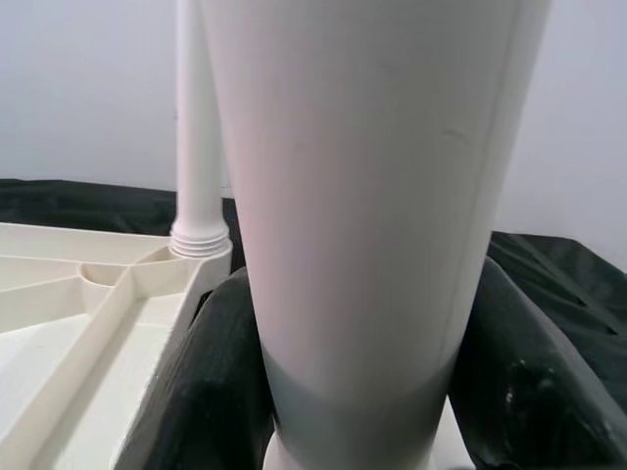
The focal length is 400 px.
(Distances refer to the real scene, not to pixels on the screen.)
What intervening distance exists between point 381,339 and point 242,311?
0.02 meters

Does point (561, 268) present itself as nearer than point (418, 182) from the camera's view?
No

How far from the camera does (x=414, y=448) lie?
0.231 ft

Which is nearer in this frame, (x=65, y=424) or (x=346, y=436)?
(x=346, y=436)

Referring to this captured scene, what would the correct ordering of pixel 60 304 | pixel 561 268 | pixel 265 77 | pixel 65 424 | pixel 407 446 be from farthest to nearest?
1. pixel 561 268
2. pixel 60 304
3. pixel 65 424
4. pixel 407 446
5. pixel 265 77

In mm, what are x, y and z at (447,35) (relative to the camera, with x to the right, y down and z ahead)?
(15, -22, 44)

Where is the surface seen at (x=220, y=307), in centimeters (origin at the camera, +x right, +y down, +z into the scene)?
(-1.6, 1.3, 6.7)

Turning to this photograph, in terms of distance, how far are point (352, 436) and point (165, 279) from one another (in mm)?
340

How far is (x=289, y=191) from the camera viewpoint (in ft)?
0.17

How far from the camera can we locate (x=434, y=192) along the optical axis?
0.174ft

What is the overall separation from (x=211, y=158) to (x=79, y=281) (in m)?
0.16

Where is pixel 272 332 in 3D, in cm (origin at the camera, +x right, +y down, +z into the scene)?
(-0.6, 1.5, 5.9)

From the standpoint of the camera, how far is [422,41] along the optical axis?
44 millimetres

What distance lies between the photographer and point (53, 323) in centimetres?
32.1

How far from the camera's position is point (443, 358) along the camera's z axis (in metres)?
0.06

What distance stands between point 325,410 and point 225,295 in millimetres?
26

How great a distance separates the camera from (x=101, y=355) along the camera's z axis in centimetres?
29.9

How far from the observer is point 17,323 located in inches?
12.20

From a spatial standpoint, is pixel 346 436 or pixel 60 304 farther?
pixel 60 304

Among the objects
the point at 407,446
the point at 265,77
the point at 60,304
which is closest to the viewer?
the point at 265,77

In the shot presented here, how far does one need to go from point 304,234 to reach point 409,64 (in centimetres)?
2.4

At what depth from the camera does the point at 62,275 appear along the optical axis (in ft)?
1.14
